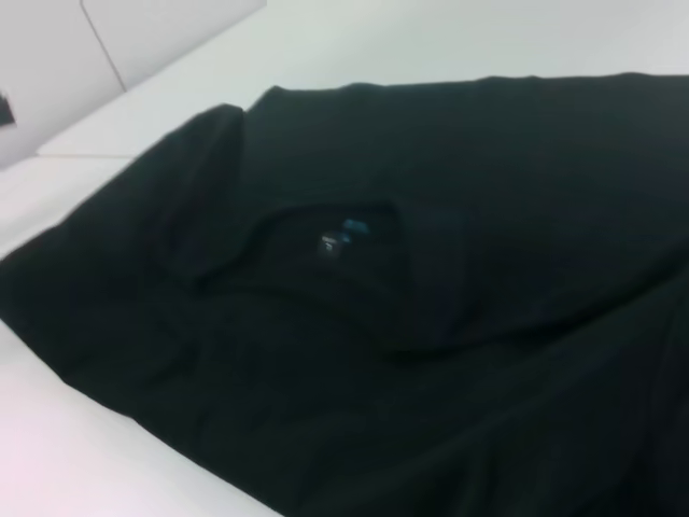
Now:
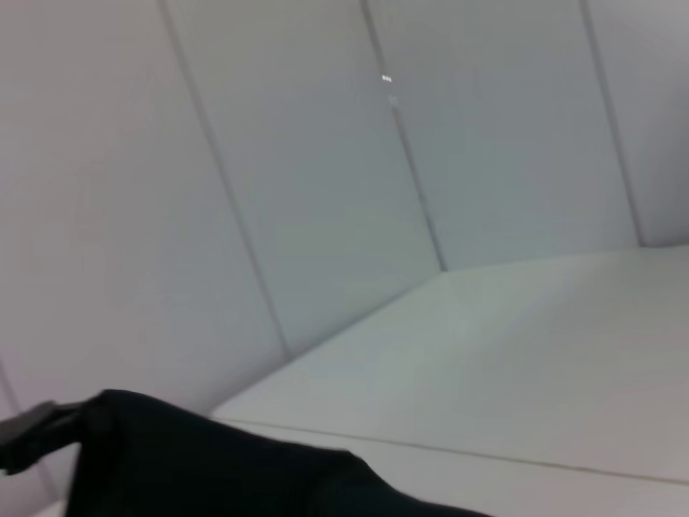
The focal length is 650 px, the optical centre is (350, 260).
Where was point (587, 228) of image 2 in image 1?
out of view
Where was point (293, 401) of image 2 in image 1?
[127, 130]
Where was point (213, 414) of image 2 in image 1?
[38, 152]
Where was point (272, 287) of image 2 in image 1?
[89, 0]
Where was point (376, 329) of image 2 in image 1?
[221, 52]
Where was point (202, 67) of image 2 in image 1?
out of view
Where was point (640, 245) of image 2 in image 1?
out of view
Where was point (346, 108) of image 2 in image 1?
out of view
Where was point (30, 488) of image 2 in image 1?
out of view
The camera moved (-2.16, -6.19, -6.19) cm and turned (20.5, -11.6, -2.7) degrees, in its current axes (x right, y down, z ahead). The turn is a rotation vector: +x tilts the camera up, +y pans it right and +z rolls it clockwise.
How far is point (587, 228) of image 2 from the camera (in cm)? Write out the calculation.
Same point in image 1: out of view, so can't triangulate
Estimated depth ≈ 107.6 cm
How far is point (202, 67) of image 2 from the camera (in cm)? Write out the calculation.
Same point in image 1: out of view, so can't triangulate
Estimated depth ≈ 101.8 cm
